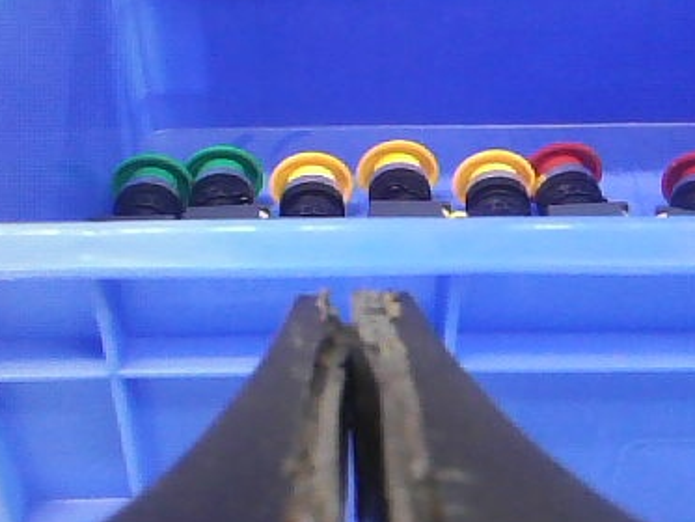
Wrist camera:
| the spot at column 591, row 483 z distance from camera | 21 centimeters |
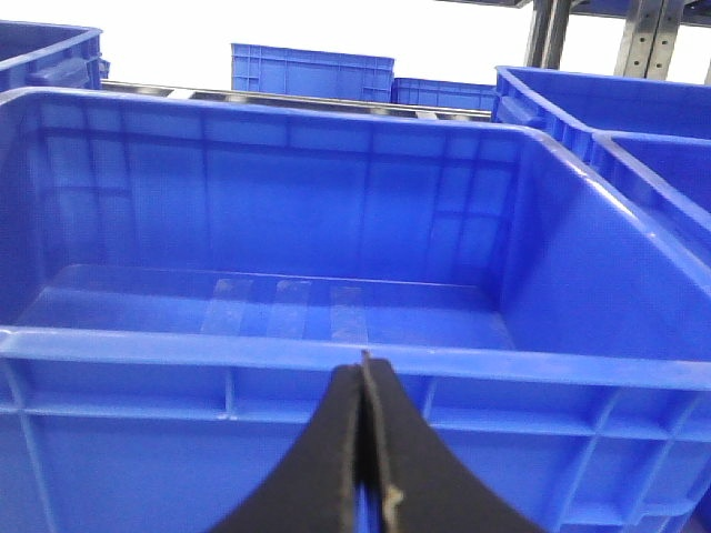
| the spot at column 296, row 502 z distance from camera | 7 centimeters |
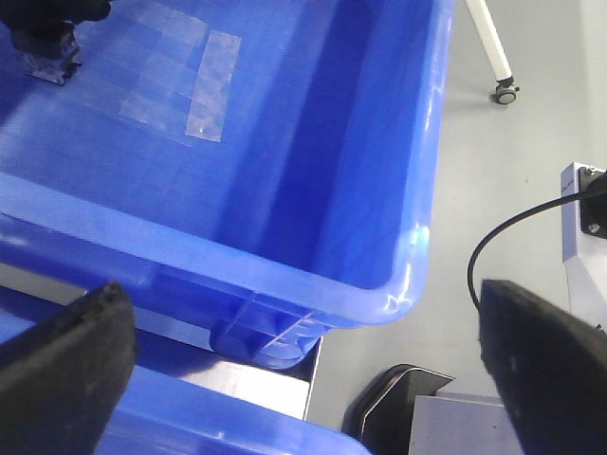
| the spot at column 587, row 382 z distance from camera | 7 centimeters |
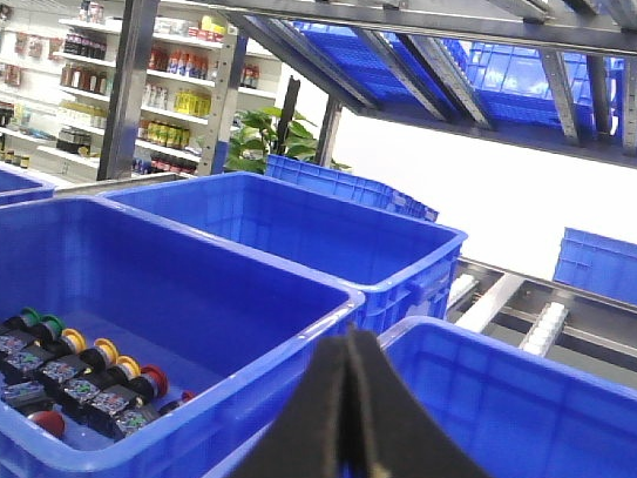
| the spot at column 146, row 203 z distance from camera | 83 centimeters |
